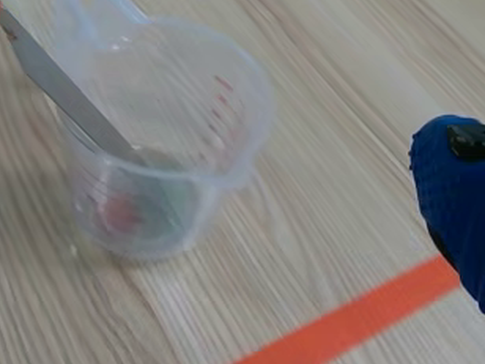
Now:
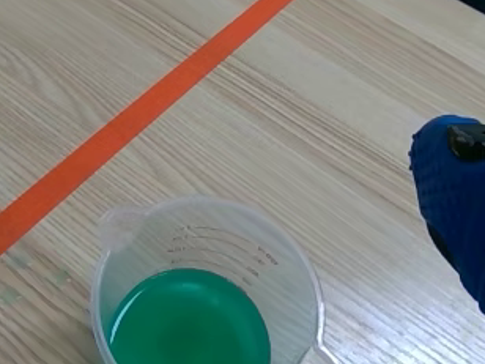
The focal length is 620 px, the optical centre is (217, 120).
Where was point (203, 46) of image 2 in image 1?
hidden
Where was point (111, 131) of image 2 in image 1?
[343, 318]
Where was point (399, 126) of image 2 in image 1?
out of view
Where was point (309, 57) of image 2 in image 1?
out of view
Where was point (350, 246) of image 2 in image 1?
out of view
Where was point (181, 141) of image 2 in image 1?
out of view
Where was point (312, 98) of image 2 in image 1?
out of view
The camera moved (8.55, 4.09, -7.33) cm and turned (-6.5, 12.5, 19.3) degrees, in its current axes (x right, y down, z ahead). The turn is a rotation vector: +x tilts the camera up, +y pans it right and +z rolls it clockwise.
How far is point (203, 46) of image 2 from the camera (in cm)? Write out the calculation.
Match in image 1: hidden, so can't triangulate
Estimated depth: about 45.5 cm
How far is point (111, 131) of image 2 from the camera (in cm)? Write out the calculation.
Match in image 1: (343, 318)
Lens distortion: small
Without the rotation = (343, 318) rotated by (6.5, -12.5, -19.3) degrees = (250, 212)
Shift in x = 250 - 111 = 139 px
Pixels from centre = 250 - 217 = 33 px
Depth = (focal length * move right - pixels from centre * move ahead) / shift = (620 * 8.55 - 33 * (-7.33)) / 139 = (5301 - (-241.89)) / 139 = 5542.89 / 139 = 39.9 cm
